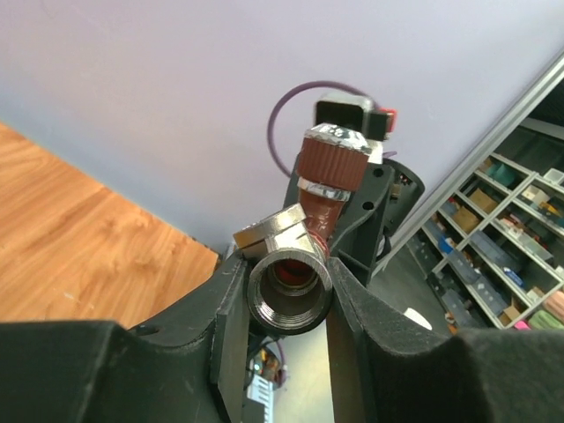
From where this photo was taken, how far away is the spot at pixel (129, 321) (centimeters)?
52.6 centimeters

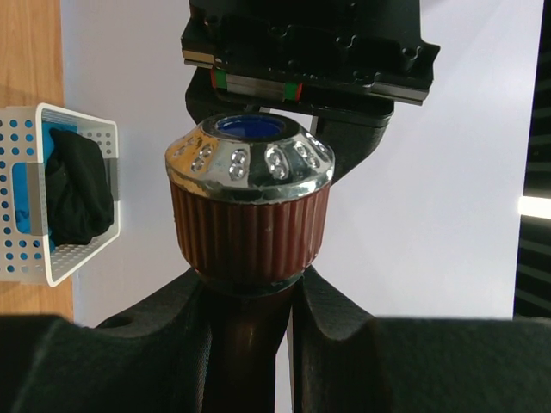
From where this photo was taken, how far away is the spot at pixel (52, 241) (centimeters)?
54.3 centimeters

